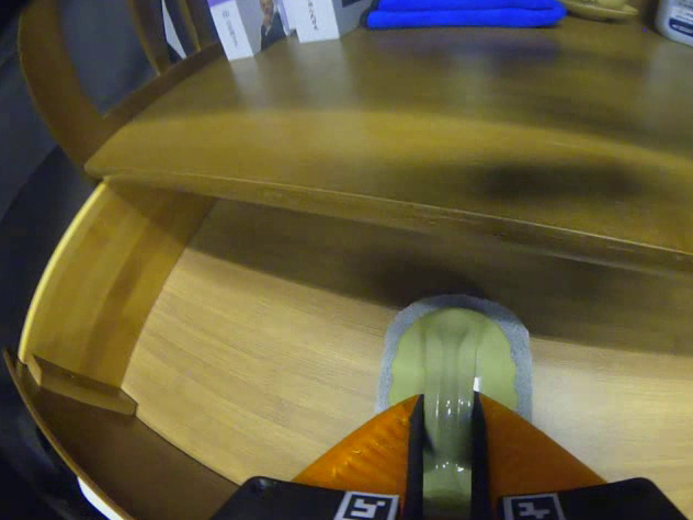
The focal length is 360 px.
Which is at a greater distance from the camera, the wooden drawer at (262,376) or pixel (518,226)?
the wooden drawer at (262,376)
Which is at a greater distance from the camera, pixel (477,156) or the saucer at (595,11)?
the saucer at (595,11)
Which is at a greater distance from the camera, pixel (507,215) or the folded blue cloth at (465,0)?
the folded blue cloth at (465,0)
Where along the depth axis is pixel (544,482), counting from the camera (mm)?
62 mm
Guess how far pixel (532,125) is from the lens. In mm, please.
111 mm
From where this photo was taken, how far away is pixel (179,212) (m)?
0.27 m
